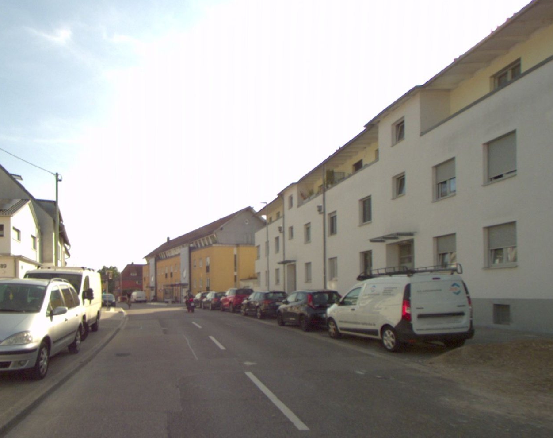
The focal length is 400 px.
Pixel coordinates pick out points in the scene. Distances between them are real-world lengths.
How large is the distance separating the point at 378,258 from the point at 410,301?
39.0 feet

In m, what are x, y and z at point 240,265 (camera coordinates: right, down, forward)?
(-5.01, 6.13, 53.14)

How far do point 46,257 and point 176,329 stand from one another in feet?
55.6

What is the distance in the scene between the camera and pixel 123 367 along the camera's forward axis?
781 centimetres

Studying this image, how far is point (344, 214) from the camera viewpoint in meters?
24.8

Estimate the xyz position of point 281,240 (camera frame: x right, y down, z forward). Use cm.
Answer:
(9, 188, 3494)

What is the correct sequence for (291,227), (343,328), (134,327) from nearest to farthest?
(343,328) < (134,327) < (291,227)

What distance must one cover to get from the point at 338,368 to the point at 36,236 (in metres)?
24.3

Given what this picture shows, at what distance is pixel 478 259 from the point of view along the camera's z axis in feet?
51.0

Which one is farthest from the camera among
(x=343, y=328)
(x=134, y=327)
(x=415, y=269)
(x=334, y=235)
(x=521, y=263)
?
(x=334, y=235)

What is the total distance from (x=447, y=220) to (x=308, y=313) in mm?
6511

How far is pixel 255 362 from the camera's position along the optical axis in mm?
8692

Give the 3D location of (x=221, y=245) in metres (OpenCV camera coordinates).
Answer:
(-7.51, 3.45, 52.82)

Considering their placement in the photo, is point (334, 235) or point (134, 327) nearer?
point (134, 327)

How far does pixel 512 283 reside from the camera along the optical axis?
46.7ft

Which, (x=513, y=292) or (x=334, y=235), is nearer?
(x=513, y=292)

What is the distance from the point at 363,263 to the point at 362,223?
2.07 meters

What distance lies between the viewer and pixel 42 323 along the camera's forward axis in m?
6.14

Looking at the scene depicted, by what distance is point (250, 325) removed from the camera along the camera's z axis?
17.3m

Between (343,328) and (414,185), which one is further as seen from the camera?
(414,185)

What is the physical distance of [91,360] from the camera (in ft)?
27.0

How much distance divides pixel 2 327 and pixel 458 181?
51.3 ft

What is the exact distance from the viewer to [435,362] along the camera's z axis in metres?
9.21
